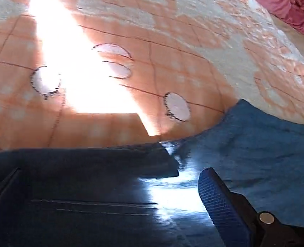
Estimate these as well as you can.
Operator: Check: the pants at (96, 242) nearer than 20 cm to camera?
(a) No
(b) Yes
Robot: b
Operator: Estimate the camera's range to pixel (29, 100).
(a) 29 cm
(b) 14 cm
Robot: b
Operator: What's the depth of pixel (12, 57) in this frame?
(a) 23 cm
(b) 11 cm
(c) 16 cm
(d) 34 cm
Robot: c
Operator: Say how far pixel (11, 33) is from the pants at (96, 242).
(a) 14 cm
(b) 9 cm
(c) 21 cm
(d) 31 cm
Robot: c
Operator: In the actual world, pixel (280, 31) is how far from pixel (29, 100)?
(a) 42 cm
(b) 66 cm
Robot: b
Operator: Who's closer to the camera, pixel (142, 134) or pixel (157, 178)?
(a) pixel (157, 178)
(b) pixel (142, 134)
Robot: a
